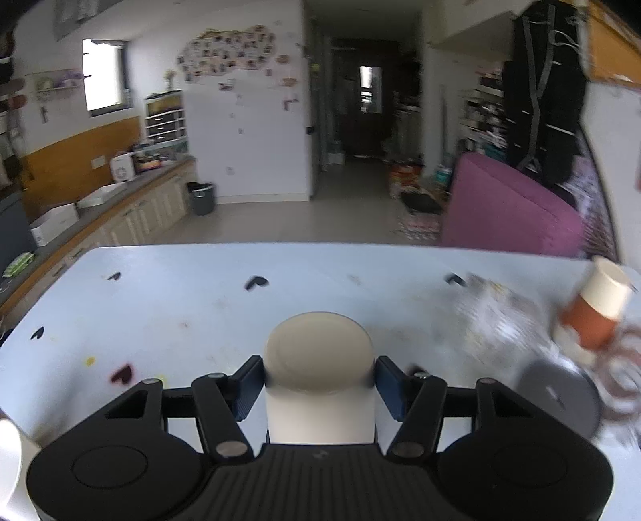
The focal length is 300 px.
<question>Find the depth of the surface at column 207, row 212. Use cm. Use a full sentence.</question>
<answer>The distance between the lens and the surface at column 207, row 212 is 249.5 cm.</answer>
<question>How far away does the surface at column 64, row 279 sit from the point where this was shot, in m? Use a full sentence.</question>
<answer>Along the camera's viewing axis, the surface at column 64, row 279 is 0.400 m out.</answer>
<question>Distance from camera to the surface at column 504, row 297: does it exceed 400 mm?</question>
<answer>No.</answer>
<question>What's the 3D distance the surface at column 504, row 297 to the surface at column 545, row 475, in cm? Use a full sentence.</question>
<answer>The vector from the surface at column 504, row 297 to the surface at column 545, row 475 has a length of 21.0 cm.</answer>
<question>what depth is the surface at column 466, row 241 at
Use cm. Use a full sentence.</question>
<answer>The estimated depth of the surface at column 466, row 241 from the camera is 105.7 cm.</answer>
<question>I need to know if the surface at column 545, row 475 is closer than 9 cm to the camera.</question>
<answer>Yes.</answer>
